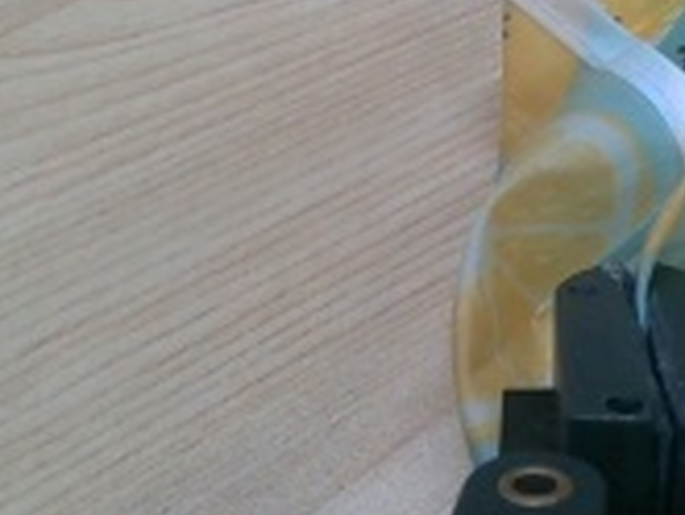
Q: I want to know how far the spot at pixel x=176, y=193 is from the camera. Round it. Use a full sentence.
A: From the viewpoint of this photo, the spot at pixel x=176, y=193 is 15 cm away.
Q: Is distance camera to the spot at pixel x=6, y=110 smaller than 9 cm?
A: no
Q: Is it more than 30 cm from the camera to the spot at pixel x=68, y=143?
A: no
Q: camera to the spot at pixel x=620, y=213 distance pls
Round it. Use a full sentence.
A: The distance between the lens and the spot at pixel x=620, y=213 is 10 cm.
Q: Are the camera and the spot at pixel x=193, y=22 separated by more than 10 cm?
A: yes
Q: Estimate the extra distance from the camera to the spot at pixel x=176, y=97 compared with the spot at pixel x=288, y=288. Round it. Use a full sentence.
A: Relative to the camera, the spot at pixel x=176, y=97 is deeper than the spot at pixel x=288, y=288 by 2 cm.
